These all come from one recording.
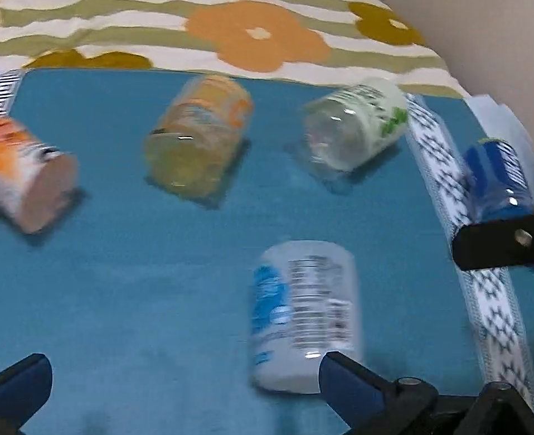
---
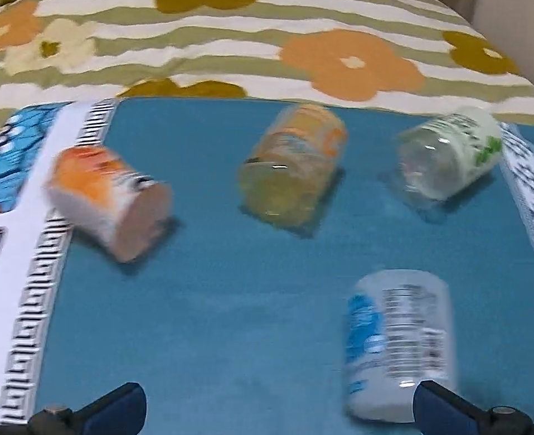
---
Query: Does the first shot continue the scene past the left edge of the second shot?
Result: no
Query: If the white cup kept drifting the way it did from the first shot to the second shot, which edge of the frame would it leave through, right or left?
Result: right
